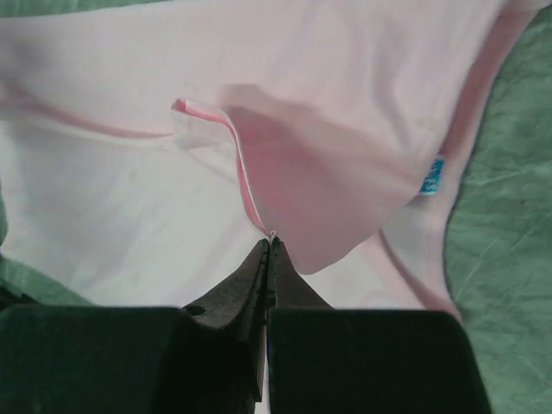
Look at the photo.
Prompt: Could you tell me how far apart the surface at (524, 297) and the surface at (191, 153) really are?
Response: about 250 millimeters

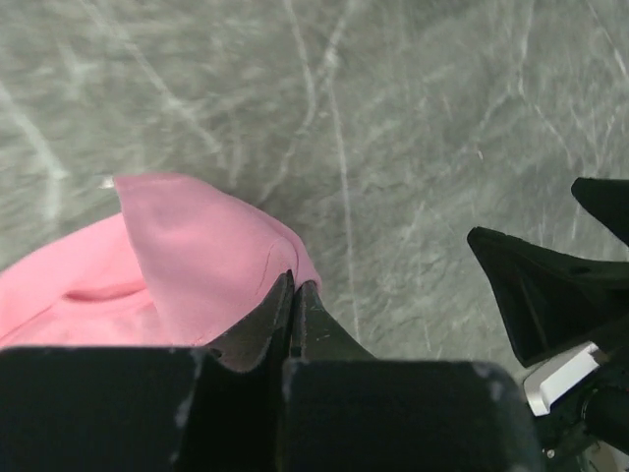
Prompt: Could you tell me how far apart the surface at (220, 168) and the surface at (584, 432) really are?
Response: about 501 millimeters

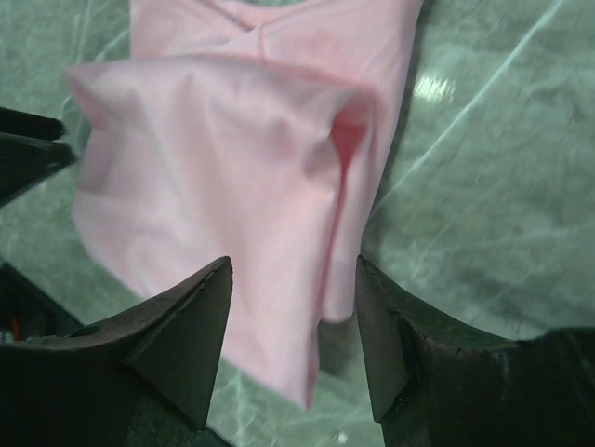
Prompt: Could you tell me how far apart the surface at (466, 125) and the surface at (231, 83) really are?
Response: about 117 millimeters

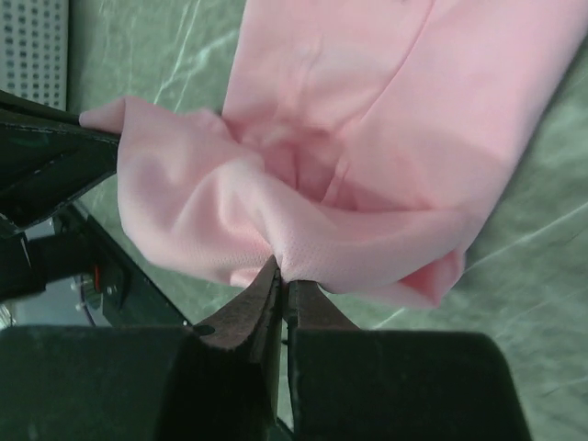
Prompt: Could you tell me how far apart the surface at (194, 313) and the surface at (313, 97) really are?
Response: about 266 millimeters

